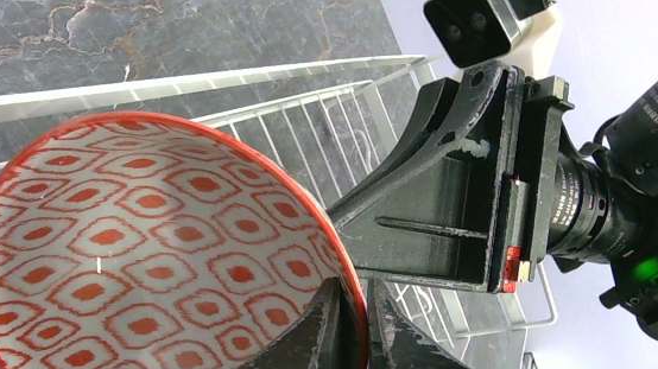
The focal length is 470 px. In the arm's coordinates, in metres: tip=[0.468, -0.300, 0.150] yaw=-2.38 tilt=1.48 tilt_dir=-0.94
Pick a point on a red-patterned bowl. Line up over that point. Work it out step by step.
Red-patterned bowl: pixel (146, 243)
Spot straight below the gripper: (275, 308)
Error right in the image ≈ -0.038 m
Error up in the image ≈ 0.018 m
Image right, in the arm's axes = (cos(yaw), sin(yaw)) = (cos(-2.38), sin(-2.38)) = (-0.724, -0.690)
Image up, in the arm's axes = (-sin(yaw), cos(yaw)) = (0.690, -0.724)
Move = error right · image right + error up · image up = -0.038 · (-0.724, -0.690) + 0.018 · (0.690, -0.724) = (0.040, 0.013) m
Goal = tip + move = (0.468, -0.300) + (0.040, 0.013) = (0.508, -0.287) m
Distance to move = √(0.040² + 0.013²) = 0.042 m
Already lined up (within 0.02 m)? 0.042 ≥ 0.02, so no
